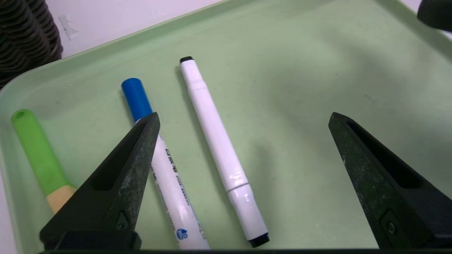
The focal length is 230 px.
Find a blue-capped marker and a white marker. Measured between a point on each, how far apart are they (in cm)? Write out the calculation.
Blue-capped marker: at (166, 165), depth ≈ 15.6 cm
White marker: at (220, 152), depth ≈ 16.1 cm
Gap across the image ≈ 3.8 cm
Depth gap = 16.1 − 15.6 = 0.5 cm
Distance = √(gap across the image² + depth gap²) = √(3.8² + 0.5²) = 3.8 cm
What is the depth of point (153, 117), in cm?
11.3
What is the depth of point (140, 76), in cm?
20.3
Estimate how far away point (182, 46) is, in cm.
21.9
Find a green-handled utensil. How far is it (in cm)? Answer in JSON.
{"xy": [36, 153], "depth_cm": 15.8}
